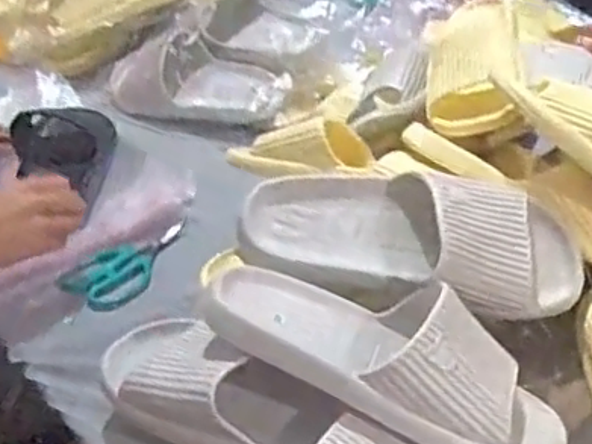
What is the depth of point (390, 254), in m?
0.667
